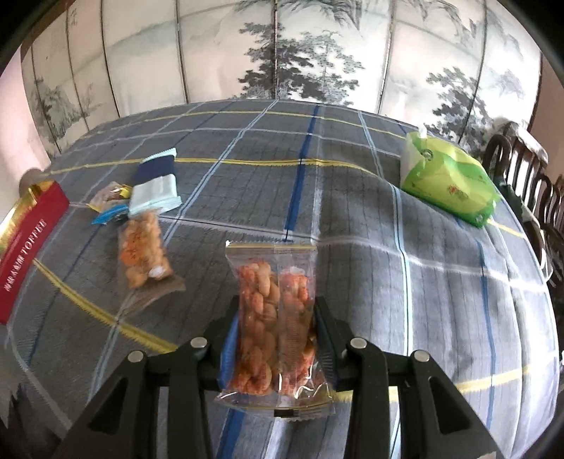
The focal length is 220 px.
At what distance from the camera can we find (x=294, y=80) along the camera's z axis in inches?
29.60

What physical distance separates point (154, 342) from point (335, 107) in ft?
1.822

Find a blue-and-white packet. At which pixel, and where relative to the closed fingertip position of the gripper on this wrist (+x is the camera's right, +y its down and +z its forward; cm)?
[155, 187], offset (-13.0, -9.6, 6.8)

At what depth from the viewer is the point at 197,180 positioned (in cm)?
23.0

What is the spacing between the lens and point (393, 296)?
0.457ft

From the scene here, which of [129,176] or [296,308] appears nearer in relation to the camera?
[296,308]

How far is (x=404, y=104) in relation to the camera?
0.743 metres

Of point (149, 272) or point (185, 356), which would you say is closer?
point (185, 356)

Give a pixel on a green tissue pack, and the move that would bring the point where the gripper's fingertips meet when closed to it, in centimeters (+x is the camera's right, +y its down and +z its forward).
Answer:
[448,180], offset (18.9, -10.8, 5.0)

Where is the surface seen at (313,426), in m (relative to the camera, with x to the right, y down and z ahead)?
(0.020, 0.102, 0.088)

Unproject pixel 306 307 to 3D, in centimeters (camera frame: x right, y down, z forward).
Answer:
(1.5, 3.2, 10.7)

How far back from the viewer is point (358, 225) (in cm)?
18.2

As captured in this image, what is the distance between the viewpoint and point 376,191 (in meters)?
0.202

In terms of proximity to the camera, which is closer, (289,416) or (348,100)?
(289,416)

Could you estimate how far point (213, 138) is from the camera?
30.6 centimetres

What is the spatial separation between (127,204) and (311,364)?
213 millimetres

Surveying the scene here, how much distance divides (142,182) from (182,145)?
12.3 cm

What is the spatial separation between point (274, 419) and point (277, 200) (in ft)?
0.588

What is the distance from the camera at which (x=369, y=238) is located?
173 millimetres
